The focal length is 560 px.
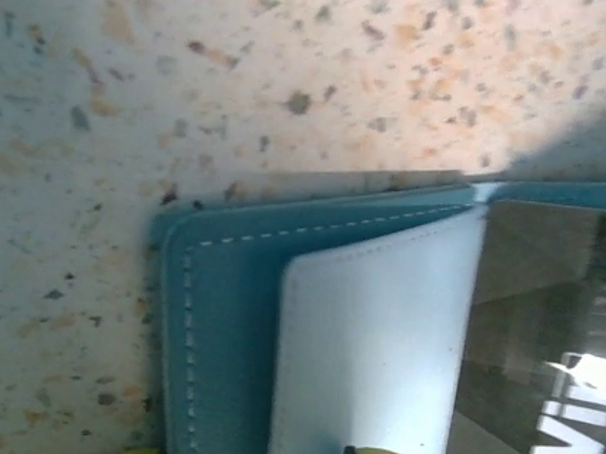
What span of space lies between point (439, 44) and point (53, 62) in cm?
5.9

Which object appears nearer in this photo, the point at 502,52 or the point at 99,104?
the point at 99,104

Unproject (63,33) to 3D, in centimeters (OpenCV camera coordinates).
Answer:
(-2.8, -2.2, 6.3)

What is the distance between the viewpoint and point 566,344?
0.11 m

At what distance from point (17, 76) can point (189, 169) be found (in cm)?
2.4

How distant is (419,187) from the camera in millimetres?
99

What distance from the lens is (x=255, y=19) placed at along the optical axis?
0.07m

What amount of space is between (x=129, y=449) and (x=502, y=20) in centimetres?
9.3

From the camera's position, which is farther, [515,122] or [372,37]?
[515,122]

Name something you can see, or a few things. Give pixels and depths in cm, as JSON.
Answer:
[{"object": "credit card", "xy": [563, 343], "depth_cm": 10.9}, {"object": "card holder", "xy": [220, 357], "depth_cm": 8.4}]

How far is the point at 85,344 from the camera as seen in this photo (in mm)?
75

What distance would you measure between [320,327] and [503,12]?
0.197 feet

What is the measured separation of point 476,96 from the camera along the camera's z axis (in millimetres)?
100

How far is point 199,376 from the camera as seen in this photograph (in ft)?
0.27

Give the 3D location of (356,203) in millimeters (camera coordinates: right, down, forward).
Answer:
(8, -4, 91)

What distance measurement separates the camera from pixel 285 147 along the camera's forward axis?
3.27 inches

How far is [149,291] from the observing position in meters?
0.08

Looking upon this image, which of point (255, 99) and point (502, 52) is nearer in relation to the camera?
point (255, 99)
